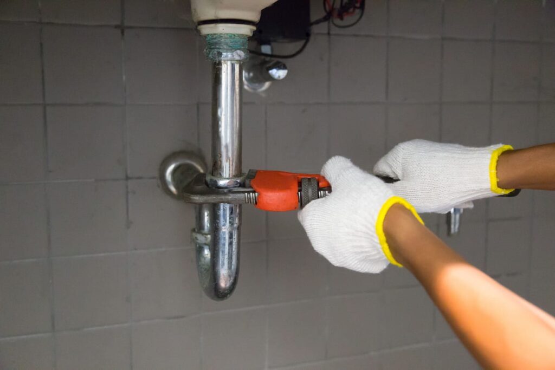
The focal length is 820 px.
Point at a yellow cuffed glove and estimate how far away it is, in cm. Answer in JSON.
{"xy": [352, 218], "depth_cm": 78.8}
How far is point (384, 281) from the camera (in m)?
1.232
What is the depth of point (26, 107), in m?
1.022
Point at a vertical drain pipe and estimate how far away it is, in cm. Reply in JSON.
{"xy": [222, 168], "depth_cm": 92.9}
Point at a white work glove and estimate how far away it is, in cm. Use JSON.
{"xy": [442, 174], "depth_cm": 91.1}
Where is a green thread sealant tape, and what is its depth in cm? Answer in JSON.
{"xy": [226, 46], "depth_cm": 90.2}
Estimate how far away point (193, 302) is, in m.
1.127
